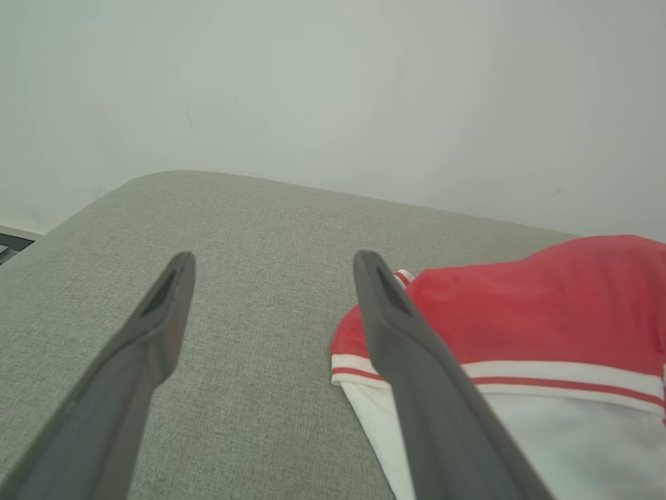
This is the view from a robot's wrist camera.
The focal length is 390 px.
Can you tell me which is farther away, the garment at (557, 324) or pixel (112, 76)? pixel (112, 76)
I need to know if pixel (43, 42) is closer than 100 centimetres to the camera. Yes
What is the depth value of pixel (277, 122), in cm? 60.5
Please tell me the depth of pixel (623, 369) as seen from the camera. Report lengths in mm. 202
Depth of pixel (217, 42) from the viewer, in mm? 556
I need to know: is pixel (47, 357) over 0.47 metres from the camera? No
